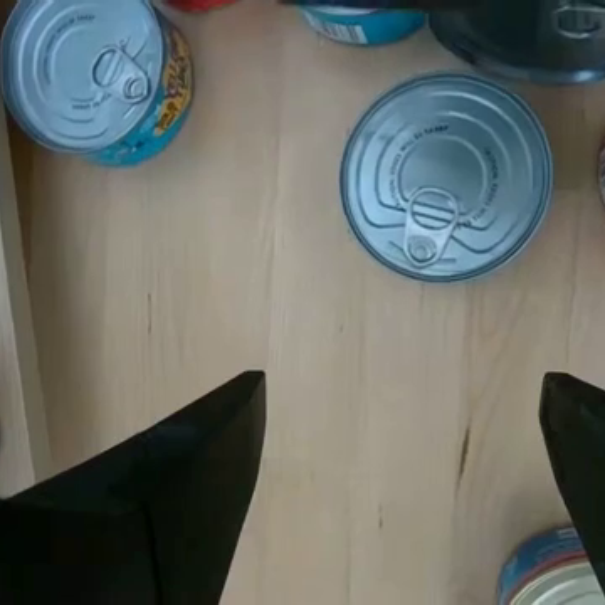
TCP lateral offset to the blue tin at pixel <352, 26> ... left by 0.9 centimetres
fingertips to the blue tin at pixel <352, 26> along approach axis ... 17.0 centimetres
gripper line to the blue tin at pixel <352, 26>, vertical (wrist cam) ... up by 9.0 centimetres
